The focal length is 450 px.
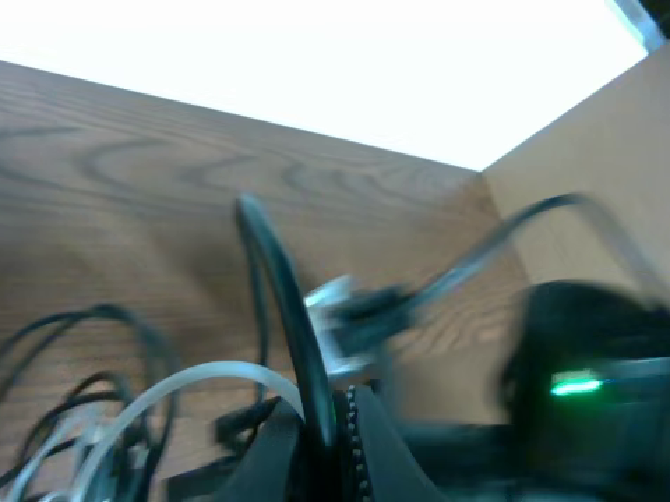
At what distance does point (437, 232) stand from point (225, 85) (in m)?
0.42

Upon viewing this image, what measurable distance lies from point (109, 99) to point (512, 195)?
0.77 metres

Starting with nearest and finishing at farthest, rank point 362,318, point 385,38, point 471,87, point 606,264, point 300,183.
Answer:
1. point 362,318
2. point 385,38
3. point 300,183
4. point 471,87
5. point 606,264

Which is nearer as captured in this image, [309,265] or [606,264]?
[309,265]

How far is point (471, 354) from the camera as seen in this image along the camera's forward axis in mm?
678

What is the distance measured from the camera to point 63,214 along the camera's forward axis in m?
0.39

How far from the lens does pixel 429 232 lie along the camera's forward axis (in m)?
0.76

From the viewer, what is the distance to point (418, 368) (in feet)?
1.93

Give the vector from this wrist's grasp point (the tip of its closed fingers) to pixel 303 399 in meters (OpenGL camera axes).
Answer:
(-0.003, 0.007, 0.014)

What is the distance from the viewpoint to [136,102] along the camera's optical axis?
48.8 centimetres

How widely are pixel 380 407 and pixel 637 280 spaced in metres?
0.87

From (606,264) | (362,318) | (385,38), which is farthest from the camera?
(606,264)

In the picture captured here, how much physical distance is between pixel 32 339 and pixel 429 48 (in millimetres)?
540

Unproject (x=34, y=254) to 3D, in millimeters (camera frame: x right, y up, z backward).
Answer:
(-240, -3, -355)

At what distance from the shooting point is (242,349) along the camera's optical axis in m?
0.44

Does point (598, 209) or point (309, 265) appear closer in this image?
point (309, 265)

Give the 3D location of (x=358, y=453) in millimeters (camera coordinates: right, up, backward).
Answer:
(3, -31, -69)

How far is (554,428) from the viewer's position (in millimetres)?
164

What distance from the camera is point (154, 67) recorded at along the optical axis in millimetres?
475

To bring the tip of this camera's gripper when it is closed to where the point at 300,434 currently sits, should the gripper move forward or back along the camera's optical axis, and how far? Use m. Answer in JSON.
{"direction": "back", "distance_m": 0.022}

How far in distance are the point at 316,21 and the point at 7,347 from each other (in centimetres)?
42.0

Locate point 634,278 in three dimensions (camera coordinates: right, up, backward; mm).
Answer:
(518, -47, -786)

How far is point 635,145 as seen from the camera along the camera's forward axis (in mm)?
783

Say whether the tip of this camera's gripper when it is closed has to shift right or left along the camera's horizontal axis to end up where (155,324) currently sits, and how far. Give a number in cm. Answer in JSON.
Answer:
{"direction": "left", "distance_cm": 15.4}

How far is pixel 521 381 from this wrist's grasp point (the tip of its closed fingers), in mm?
106

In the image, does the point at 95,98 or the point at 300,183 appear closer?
the point at 95,98

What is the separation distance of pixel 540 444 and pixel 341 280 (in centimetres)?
40.0
